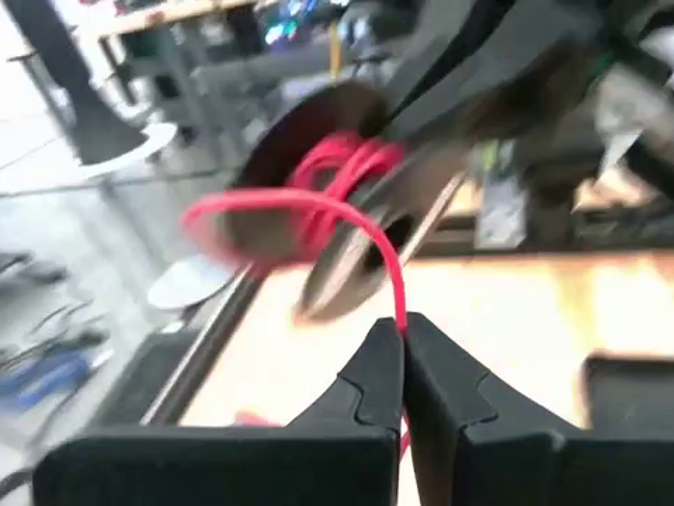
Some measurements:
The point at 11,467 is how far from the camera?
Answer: Depth: 1.44m.
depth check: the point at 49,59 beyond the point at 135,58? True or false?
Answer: false
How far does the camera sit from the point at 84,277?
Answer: I'd say 2.30m.
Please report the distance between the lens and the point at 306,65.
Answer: I'd say 2.14m.
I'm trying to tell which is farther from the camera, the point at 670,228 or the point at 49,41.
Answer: The point at 49,41 sits farther back.
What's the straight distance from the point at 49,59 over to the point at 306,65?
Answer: About 1.05m.
